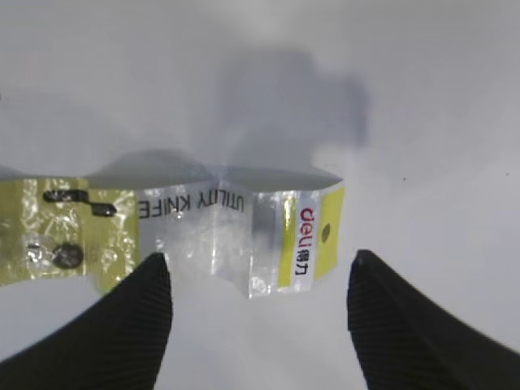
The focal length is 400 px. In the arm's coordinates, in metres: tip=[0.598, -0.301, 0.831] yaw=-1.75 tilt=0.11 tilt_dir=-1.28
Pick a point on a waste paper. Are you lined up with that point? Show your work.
Waste paper: pixel (195, 232)
Going straight down, the gripper lands at: (251, 232)
Error right in the image ≈ -0.020 m
Error up in the image ≈ -0.006 m
Image right, in the arm's axes = (cos(yaw), sin(yaw)) = (cos(-1.75), sin(-1.75)) = (-0.178, -0.984)
Image up, in the arm's axes = (-sin(yaw), cos(yaw)) = (0.984, -0.178)
Move = error right · image right + error up · image up = -0.020 · (-0.178, -0.984) + (-0.006) · (0.984, -0.178) = (-0.002, 0.021) m
Goal = tip + move = (0.598, -0.301) + (-0.002, 0.021) = (0.596, -0.280) m
Distance to move = √((-0.002)² + 0.021²) = 0.021 m
Lined up (within 0.02 m)? 0.021 ≥ 0.02, so no
